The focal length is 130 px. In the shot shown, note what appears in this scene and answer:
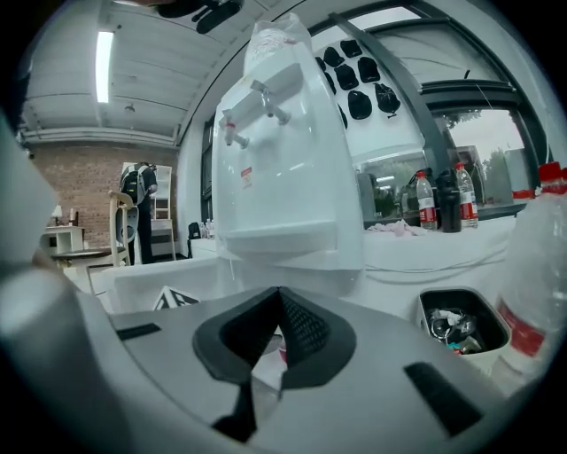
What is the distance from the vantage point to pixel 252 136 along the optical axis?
261 mm

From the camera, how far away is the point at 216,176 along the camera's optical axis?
11.39 inches

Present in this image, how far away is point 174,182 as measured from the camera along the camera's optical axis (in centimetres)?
251.5

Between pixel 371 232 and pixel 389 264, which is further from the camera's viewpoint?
pixel 371 232

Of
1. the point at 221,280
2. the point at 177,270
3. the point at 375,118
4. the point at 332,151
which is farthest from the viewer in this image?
the point at 375,118

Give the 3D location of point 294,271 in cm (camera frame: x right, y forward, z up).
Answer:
(2.1, 22.9, -8.6)

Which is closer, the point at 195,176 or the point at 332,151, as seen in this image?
the point at 332,151

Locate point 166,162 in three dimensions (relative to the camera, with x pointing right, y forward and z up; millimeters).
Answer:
(-2708, 2361, 1416)

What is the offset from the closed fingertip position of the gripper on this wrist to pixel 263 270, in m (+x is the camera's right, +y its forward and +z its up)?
(-0.033, 0.163, -0.045)

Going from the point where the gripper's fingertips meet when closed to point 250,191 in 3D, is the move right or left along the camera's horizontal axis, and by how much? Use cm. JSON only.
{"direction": "left", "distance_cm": 5.9}

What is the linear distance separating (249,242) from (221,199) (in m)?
0.158

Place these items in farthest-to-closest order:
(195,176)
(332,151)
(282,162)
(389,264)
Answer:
(195,176) → (389,264) → (282,162) → (332,151)

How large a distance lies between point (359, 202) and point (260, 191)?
0.573 ft

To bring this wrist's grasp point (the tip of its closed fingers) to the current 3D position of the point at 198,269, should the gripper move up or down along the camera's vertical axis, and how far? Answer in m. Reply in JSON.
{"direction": "down", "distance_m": 0.055}

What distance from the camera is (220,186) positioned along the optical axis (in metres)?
0.289

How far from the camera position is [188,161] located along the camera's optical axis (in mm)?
1857

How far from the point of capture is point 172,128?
2.155m

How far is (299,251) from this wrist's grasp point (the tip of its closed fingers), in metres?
0.067

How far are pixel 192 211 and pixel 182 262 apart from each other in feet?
6.783

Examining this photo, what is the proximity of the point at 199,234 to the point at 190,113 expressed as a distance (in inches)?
94.50

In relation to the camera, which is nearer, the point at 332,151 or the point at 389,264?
the point at 332,151

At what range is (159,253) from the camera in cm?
211.5

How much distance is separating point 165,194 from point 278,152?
3203 millimetres

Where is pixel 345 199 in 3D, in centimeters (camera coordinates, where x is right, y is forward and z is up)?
(7.0, 13.9, 2.6)

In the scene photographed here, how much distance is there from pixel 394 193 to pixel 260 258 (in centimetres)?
82.0

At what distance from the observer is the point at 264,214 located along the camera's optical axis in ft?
0.803

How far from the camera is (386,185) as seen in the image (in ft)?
2.097
